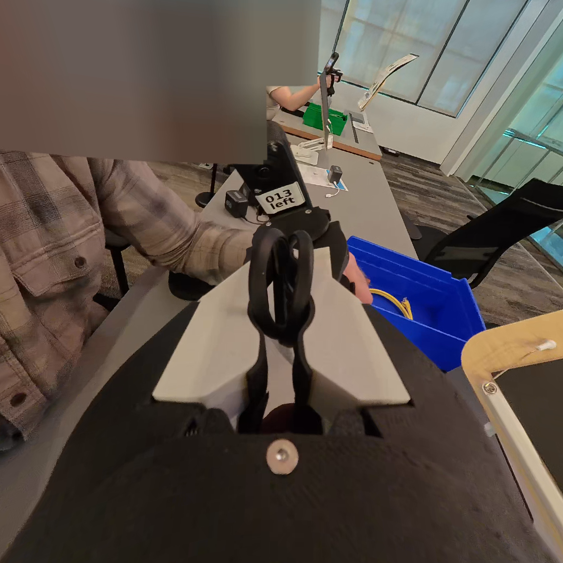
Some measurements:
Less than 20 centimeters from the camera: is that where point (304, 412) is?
no

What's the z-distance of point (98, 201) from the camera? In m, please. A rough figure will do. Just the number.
0.35

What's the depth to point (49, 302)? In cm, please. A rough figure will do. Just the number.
31

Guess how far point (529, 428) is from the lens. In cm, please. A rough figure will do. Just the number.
27

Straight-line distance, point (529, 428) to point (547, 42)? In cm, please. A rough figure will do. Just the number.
551

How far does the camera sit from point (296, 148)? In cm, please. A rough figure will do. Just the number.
144

